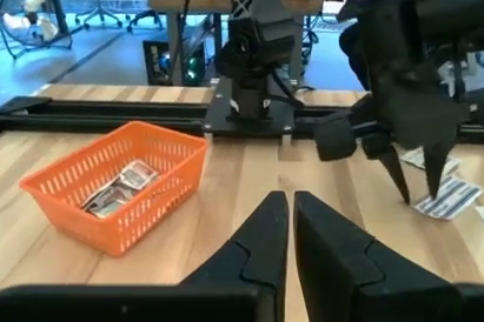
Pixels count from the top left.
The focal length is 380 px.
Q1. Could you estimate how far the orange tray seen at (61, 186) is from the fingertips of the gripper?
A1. 35.2 centimeters

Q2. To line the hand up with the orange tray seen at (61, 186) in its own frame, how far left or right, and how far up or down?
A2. left: 21.2 centimeters, down: 11.8 centimeters

